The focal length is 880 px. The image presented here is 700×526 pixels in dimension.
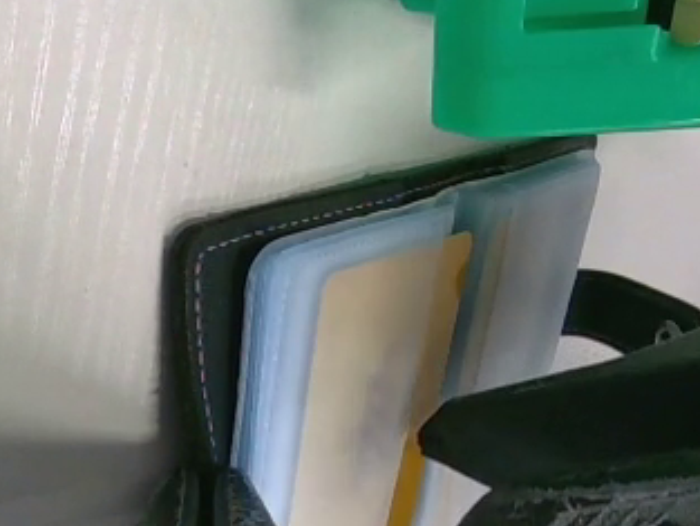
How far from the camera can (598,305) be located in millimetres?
264

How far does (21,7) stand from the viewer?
0.307ft

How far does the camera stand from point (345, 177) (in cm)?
15.3

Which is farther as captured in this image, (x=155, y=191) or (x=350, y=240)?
(x=350, y=240)

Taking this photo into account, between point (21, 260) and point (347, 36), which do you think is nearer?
point (21, 260)

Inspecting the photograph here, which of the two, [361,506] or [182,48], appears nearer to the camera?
[182,48]

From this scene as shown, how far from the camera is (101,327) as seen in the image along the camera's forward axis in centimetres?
11.7

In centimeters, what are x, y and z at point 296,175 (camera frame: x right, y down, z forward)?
(-0.9, -1.5, 14.3)

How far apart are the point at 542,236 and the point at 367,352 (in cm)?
7.1

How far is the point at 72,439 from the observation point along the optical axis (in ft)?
0.386

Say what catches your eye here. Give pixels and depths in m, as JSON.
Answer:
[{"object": "green open-fronted bin", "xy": [569, 34], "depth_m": 0.117}]

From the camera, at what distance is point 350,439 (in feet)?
0.559

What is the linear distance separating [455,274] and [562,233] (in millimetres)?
51

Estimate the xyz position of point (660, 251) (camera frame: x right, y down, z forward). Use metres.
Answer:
(0.127, -0.004, 0.357)

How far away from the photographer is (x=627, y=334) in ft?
0.868

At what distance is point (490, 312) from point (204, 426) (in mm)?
94

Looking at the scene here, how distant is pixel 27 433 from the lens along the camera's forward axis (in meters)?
0.110

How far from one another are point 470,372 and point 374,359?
49mm
